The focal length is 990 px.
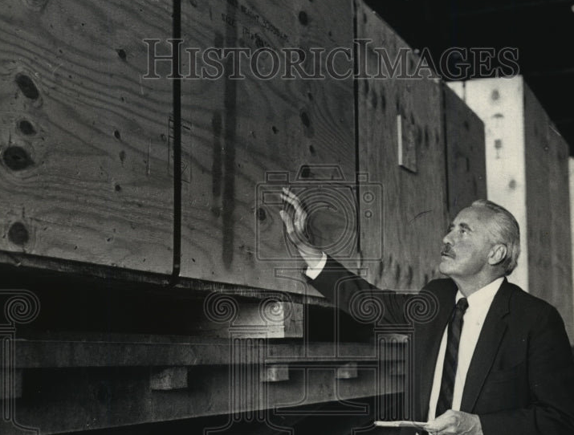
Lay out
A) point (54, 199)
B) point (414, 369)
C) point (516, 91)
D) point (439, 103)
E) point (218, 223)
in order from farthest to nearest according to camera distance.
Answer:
1. point (516, 91)
2. point (439, 103)
3. point (414, 369)
4. point (218, 223)
5. point (54, 199)

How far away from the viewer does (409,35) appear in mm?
9530

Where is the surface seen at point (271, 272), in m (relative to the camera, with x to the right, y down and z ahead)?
(-0.05, 0.19, 3.32)

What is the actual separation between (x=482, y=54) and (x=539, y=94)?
6.26 meters

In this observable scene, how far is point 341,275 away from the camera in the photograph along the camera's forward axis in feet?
11.7

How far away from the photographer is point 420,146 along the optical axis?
5.10m

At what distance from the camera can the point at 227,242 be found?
3008 millimetres

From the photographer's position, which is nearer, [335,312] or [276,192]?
[276,192]

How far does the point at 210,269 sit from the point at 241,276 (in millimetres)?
218

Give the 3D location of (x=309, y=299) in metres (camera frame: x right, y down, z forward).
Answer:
(0.08, 0.30, 3.60)

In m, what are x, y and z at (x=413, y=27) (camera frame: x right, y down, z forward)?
(1.25, -1.87, 9.68)

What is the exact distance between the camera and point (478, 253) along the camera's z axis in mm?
3205

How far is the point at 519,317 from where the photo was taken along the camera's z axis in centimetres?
309

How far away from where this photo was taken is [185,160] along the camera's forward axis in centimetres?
278

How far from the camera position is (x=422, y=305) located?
3533 millimetres

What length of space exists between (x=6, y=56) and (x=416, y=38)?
25.9 ft

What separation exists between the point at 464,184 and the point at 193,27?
356cm

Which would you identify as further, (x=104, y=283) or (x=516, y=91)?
(x=516, y=91)

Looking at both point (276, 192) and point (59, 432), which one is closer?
point (59, 432)

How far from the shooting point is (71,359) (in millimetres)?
2214

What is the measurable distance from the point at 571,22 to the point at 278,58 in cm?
1102

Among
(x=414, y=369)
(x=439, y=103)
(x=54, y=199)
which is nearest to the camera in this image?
(x=54, y=199)

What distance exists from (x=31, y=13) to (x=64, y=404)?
0.91 meters
